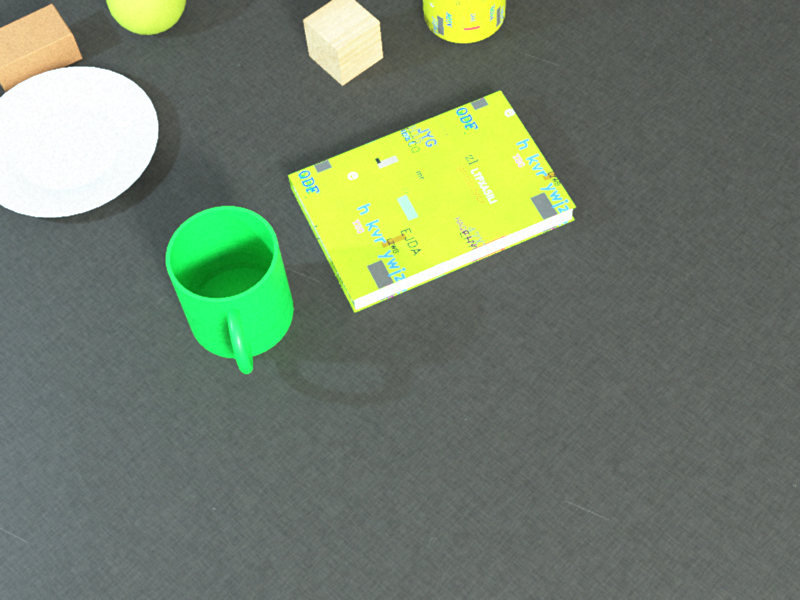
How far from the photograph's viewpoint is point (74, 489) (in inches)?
39.52

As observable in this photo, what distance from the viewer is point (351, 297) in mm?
1054

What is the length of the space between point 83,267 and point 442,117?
340mm

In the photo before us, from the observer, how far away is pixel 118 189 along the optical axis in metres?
1.129

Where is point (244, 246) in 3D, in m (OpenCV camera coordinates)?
(-0.129, -0.044, 1.062)

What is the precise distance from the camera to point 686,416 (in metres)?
1.006

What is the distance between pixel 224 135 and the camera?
1170mm

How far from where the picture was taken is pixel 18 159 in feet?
3.820

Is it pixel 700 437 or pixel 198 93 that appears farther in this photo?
pixel 198 93

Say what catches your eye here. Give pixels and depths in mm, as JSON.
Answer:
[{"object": "cube", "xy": [343, 39], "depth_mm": 1155}, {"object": "book", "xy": [430, 200], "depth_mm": 1098}]

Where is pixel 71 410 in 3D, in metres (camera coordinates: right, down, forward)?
(-0.265, 0.089, 1.038)

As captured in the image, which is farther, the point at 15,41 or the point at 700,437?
the point at 15,41

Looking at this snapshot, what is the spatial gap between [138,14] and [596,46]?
0.426 m

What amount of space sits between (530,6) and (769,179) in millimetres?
287

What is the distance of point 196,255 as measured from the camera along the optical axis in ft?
3.441

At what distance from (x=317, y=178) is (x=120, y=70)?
9.62 inches

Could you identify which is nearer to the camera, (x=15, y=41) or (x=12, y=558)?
(x=12, y=558)

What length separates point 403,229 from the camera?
1.084 meters
